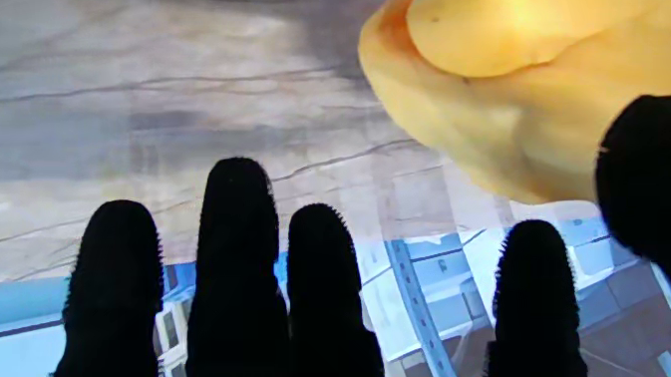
> Is the spot at pixel column 173, row 62 nearer the camera than the spot at pixel column 366, row 241, or is it the reverse? Return JSON.
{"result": "spot at pixel column 173, row 62"}
> Range to the spot at pixel column 600, row 12 (cm)? Return JSON.
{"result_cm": 10.7}
> Which one is more distant from the lens: the spot at pixel column 312, row 146 or the spot at pixel column 122, row 131? Return JSON.
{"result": "spot at pixel column 312, row 146"}
> Please report the distance between the lens and the spot at pixel column 417, row 337. (Unit: cm) Return JSON.
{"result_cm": 41.9}
> Give the depth of the spot at pixel column 42, row 166 relative to the camera. (Unit: cm) Return JSON.
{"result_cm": 16.4}
